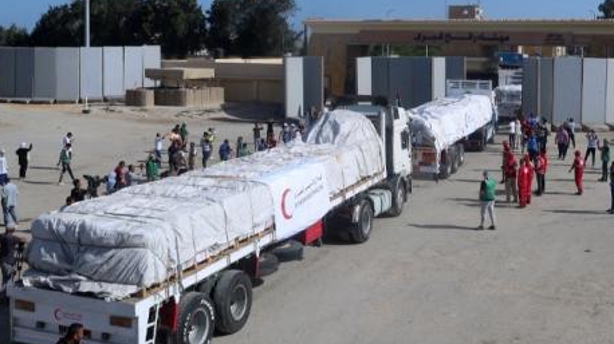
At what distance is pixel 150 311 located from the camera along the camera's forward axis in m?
11.4

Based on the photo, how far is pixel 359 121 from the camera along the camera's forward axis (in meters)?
20.5

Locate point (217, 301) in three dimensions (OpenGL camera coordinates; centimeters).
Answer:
(-129, -189, -1303)

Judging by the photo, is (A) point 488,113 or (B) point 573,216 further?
(A) point 488,113

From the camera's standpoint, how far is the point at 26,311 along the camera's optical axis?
11.8 m

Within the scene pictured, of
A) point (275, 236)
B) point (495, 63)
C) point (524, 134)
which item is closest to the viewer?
point (275, 236)

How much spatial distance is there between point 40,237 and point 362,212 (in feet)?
29.7

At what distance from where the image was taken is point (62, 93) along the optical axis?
56.5 metres

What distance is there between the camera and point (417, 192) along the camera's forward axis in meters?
27.3

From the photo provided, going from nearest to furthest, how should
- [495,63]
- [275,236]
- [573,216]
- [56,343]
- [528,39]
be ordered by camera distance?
[56,343] < [275,236] < [573,216] < [528,39] < [495,63]

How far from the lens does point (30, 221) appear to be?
73.3 feet

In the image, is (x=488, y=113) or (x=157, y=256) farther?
(x=488, y=113)

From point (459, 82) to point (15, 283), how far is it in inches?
1295

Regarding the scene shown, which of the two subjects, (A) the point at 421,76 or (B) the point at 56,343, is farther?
(A) the point at 421,76

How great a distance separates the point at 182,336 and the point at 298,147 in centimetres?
792

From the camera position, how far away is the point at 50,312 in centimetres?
1158

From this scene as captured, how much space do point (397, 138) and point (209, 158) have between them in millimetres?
13405

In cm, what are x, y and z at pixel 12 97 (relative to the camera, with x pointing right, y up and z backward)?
(-1861, 475, -5681)

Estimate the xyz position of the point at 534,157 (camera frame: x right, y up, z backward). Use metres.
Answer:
(7.70, 0.50, -30.13)

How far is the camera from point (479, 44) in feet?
183

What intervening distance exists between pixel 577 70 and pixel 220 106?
21958 mm

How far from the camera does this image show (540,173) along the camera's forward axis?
2632 cm

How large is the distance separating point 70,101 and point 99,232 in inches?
1841
